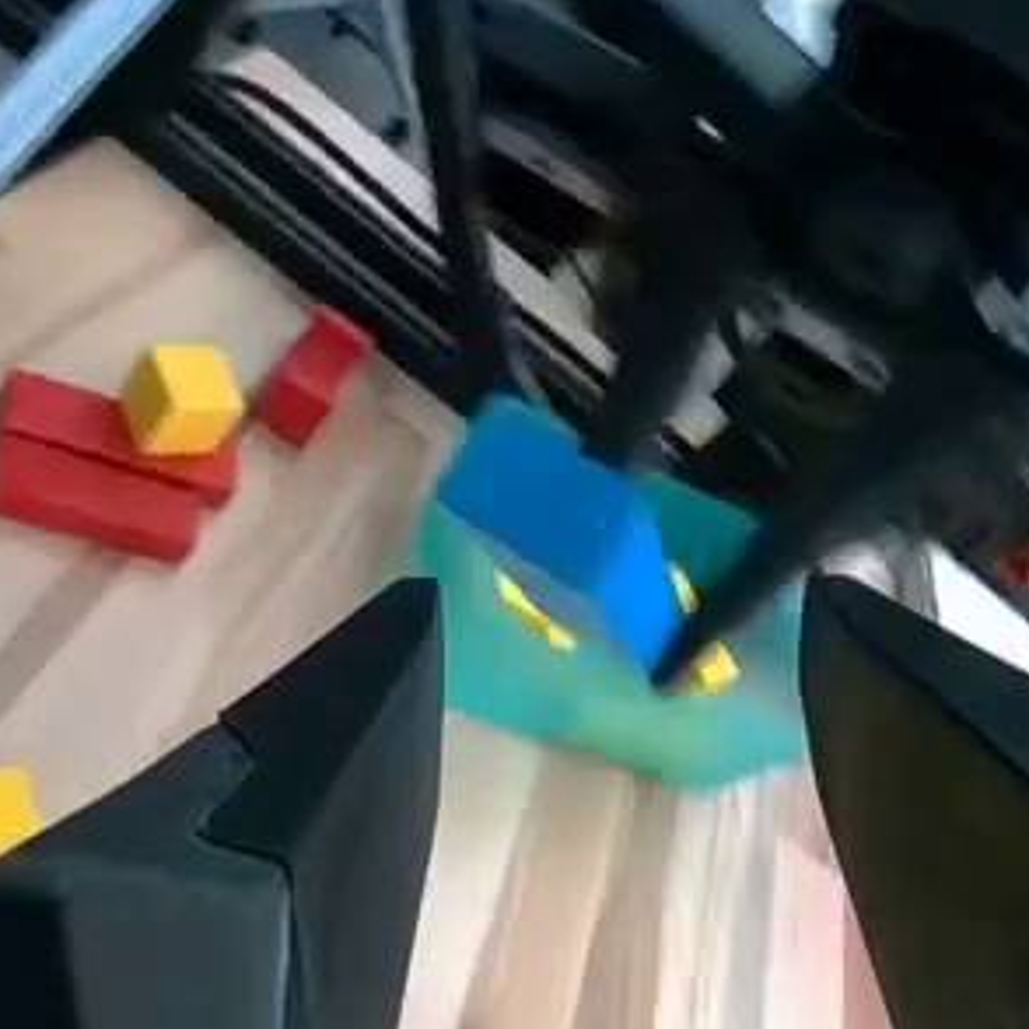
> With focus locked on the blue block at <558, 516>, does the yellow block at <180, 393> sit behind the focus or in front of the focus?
behind the focus
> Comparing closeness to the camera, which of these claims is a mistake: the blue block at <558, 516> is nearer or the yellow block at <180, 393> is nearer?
the yellow block is nearer
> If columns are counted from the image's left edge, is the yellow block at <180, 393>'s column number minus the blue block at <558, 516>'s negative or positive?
negative
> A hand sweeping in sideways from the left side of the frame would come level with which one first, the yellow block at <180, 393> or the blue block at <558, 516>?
the yellow block
